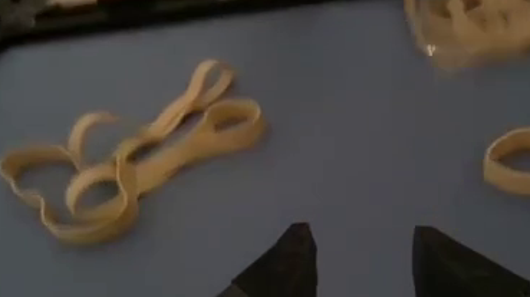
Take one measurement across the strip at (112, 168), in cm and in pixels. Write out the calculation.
Real size ≈ 17.1 cm
Edges: (34, 208), (252, 100)
Size in the image = √((252 - 34)² + (208 - 100)²) = 243 px
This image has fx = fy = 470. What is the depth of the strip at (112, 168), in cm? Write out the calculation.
Distance = focal length × real size / size in the image = 470 × 17.1 / 243 = 33.1 cm
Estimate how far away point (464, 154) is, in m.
0.31
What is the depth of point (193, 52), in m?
0.48
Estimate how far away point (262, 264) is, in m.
0.08
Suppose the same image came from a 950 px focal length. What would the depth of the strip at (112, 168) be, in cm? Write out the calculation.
Distance = focal length × real size / size in the image = 950 × 17.1 / 243 = 66.9 cm
